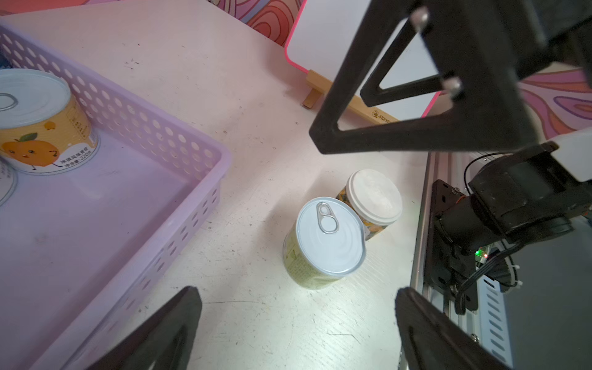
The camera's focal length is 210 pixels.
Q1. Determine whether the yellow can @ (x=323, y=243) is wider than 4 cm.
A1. Yes.

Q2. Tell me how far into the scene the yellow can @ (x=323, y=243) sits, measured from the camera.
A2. Roughly 19.3 cm.

